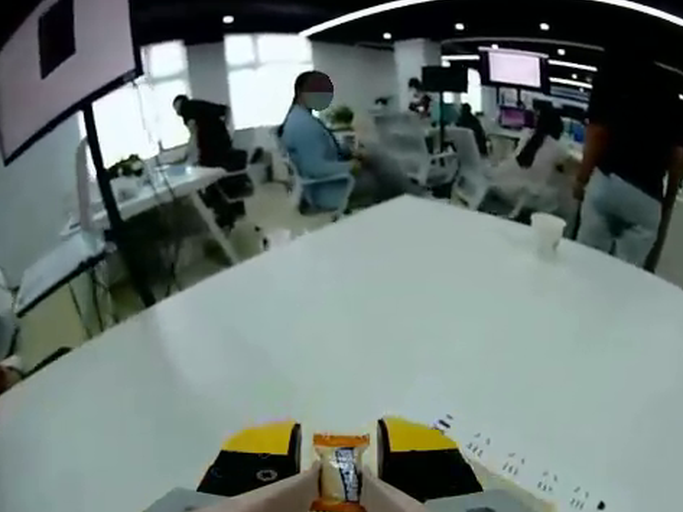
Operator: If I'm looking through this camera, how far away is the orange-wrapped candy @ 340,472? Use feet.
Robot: 0.3
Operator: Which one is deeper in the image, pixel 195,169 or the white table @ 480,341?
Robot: pixel 195,169
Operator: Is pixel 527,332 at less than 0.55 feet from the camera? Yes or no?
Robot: No
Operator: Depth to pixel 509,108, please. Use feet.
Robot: 7.0
